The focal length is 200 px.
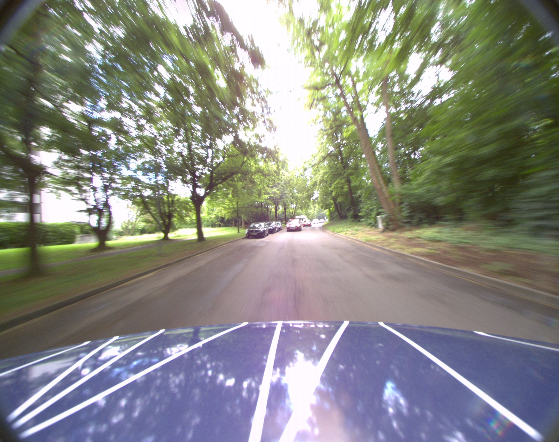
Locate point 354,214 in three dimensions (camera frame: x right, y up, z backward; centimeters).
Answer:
(880, 105, -2340)

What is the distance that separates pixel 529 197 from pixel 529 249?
136 cm

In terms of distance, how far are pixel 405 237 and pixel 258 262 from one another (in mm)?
7403

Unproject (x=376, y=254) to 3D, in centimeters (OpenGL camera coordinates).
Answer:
(428, -139, -877)

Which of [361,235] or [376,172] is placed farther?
[361,235]

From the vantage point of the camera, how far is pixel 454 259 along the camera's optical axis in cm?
579

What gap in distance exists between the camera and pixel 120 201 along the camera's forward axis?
21.4 metres

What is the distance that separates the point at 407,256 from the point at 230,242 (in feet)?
39.3

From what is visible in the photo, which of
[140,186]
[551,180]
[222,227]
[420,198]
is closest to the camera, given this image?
[551,180]

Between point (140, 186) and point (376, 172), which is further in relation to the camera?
point (140, 186)

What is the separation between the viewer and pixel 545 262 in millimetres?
4262

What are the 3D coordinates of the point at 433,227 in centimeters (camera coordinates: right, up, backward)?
(804, -25, -1031)

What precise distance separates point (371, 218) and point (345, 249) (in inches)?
314

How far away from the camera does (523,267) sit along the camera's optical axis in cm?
439

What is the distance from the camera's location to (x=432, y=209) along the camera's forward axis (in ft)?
34.3

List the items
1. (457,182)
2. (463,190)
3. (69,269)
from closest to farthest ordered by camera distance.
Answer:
(463,190), (457,182), (69,269)

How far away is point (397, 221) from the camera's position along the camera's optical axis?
11465 mm

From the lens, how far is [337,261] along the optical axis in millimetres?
7728

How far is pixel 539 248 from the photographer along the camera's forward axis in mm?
4873

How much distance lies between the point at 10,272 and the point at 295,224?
23.2m

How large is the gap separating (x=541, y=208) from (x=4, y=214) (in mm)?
27570

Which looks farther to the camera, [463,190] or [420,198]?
[420,198]

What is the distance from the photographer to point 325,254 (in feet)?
30.8
